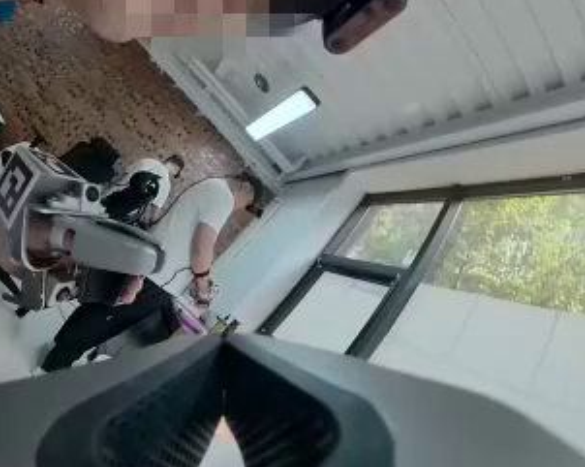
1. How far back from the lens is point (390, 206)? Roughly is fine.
256 cm
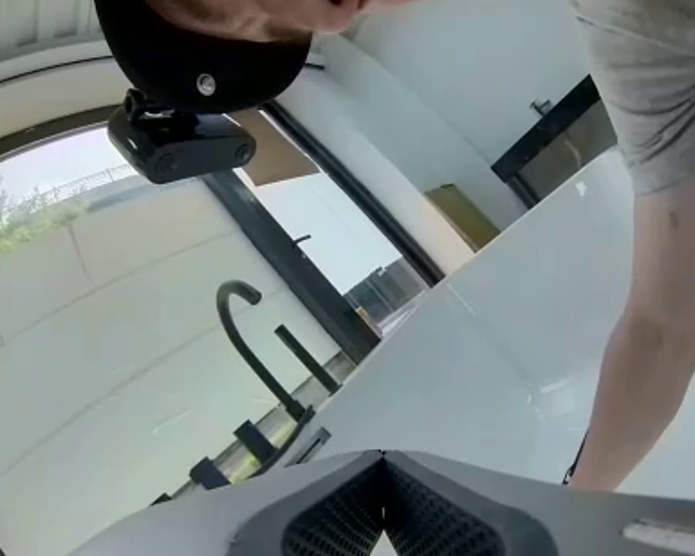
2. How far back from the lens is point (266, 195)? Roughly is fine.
152 cm
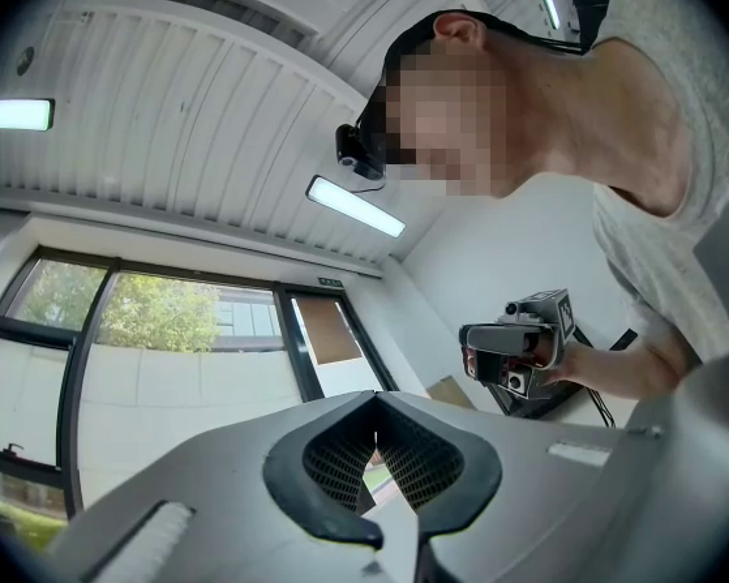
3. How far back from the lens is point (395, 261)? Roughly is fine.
279 cm
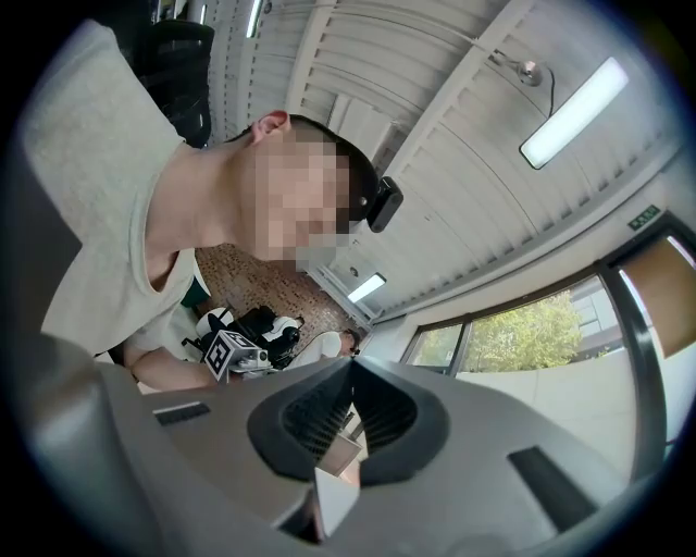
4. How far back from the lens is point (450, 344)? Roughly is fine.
174 cm
